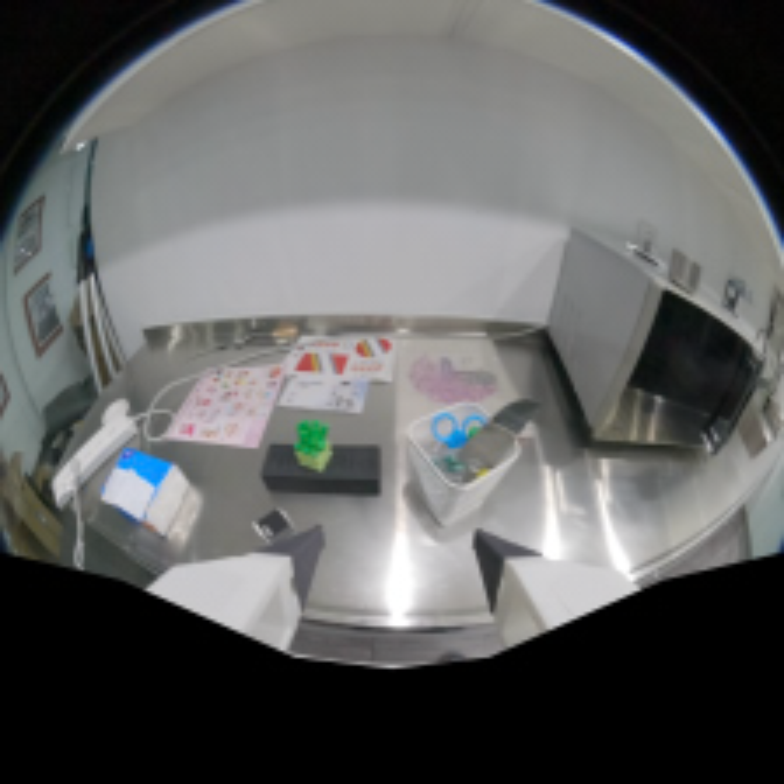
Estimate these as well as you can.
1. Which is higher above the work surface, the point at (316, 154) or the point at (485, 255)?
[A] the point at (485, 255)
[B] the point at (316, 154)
B
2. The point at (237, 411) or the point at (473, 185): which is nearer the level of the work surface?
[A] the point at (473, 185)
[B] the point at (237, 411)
B
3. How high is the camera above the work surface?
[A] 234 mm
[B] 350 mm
B
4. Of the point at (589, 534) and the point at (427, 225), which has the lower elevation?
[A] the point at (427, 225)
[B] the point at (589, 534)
B
